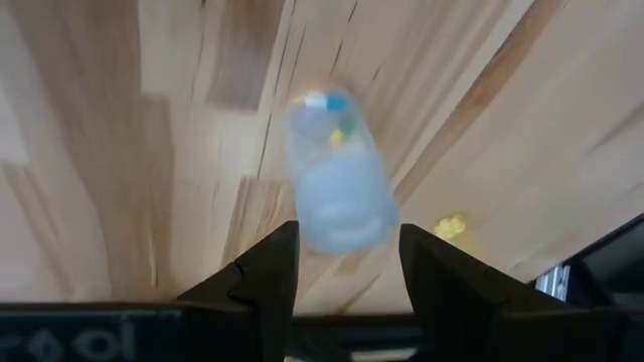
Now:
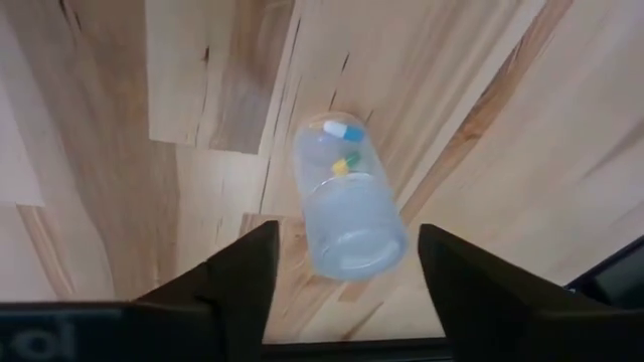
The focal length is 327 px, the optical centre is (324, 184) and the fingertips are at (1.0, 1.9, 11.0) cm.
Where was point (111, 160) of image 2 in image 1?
[100, 117]
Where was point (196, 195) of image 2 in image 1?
[192, 157]
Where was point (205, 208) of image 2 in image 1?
[201, 172]
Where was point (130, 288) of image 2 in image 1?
[125, 259]
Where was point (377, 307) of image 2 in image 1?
[374, 279]
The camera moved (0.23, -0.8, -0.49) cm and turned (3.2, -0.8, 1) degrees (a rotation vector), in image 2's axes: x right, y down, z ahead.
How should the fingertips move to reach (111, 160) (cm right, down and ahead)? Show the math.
Match in image 1: (100, 117)
Lens distortion: small
Without the rotation = (100, 117) rotated by (-3.2, 0.8, -1) degrees = (108, 140)
Shift in y = 140 - 160 = -20 px
Pixels from centre = 140 - 184 = -44 px
Depth = (focal length * move down - pixels from centre * move ahead) / shift = (327 * (-0.8) - (-44) * (-0.49)) / (-20) = (-261.6 - 21.56) / (-20) = -283.16 / (-20) = 14.2 cm
Right of the camera: about -9.4 cm
Down from the camera: about -1.0 cm
Offset = (right, down, depth) - fingertips = (-9.4, -1.0, 14.2) - (1.0, 1.9, 11.0) = (-10.4, -2.9, 3.2) cm
Would closing now pinch that exact spot? no
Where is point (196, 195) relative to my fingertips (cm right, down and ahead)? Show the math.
Match in image 1: (192, 157)
Lens distortion: small
Without the rotation = (192, 157) rotated by (-3.2, 0.8, -1) degrees = (197, 178)
Shift in y = 178 - 195 = -17 px
Pixels from centre = 178 - 184 = -6 px
Depth = (focal length * move down - pixels from centre * move ahead) / shift = (327 * (-0.8) - (-6) * (-0.49)) / (-17) = (-261.6 - 2.94) / (-17) = -264.54 / (-17) = 15.6 cm
Right of the camera = (x - centre x) * depth / focal length = (196 - 324) * 15.6 / 327 = -6.1 cm
Down from the camera = (y - centre y) * depth / focal length = (195 - 184) * 15.6 / 327 = 0.5 cm
Offset = (right, down, depth) - fingertips = (-6.1, 0.5, 15.6) - (1.0, 1.9, 11.0) = (-7.1, -1.4, 4.6) cm
Would closing now pinch that exact spot? no
